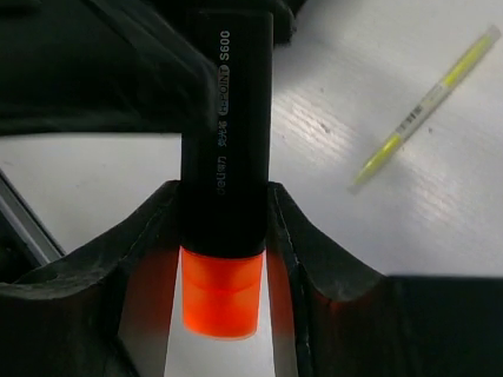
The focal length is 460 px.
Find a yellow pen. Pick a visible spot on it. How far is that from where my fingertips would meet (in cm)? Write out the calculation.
Where the fingertips would meet: at (223, 193), depth ≈ 14.9 cm
Yellow pen: at (441, 90), depth ≈ 32.5 cm
Forward = object depth - fingertip depth = 32.5 - 14.9 = 17.6 cm
Right of the fingertips ≈ 14.7 cm
Down from the fingertips ≈ -5.0 cm
Straight-line distance = sqrt(forward^2 + right^2 + down^2) = sqrt(17.6^2 + 14.7^2 + (-5.0)^2) = 23.5 cm
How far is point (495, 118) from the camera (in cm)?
31.1
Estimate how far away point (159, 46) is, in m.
0.082
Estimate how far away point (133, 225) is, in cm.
10.3
